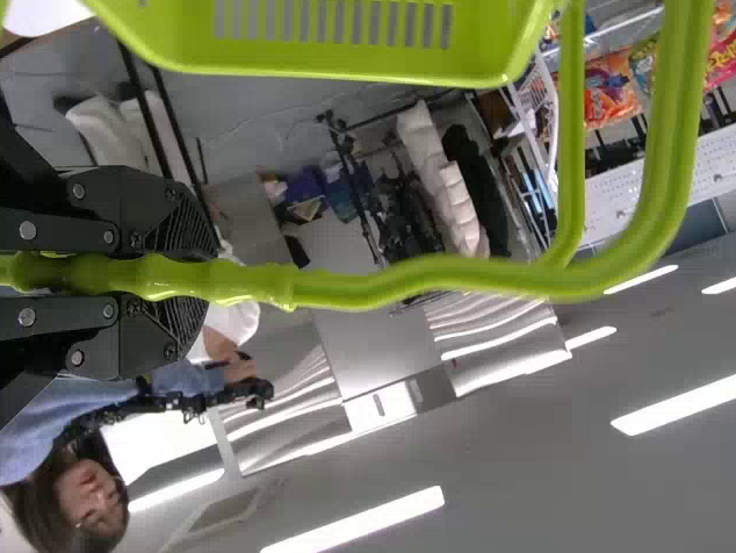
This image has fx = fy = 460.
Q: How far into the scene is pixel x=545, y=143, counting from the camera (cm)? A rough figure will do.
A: About 147 centimetres.
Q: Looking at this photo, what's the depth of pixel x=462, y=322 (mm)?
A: About 3745 millimetres.
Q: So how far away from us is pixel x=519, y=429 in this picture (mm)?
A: About 3416 millimetres.
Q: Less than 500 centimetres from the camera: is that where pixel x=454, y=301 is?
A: Yes.
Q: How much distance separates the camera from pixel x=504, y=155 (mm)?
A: About 3935 millimetres.
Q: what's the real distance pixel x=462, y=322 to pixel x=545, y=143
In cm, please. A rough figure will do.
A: About 243 centimetres.
